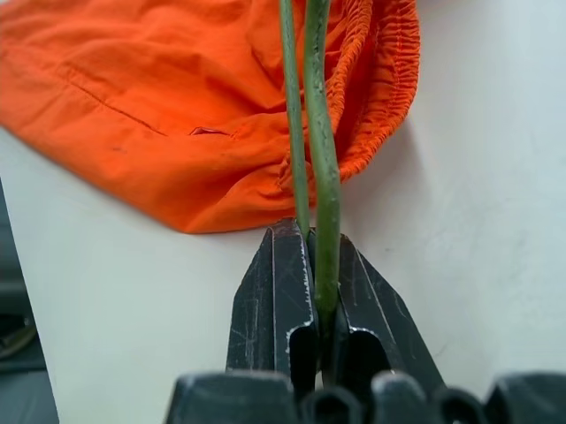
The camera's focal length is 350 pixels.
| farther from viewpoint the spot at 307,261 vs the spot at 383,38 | spot at 383,38 |
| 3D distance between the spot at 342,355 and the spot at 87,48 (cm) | 23.2 |
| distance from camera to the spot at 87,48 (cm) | 20.9 |
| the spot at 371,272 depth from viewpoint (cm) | 7.0 |
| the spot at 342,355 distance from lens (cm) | 6.1 |
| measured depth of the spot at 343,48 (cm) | 11.0 |
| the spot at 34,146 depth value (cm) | 19.9 |
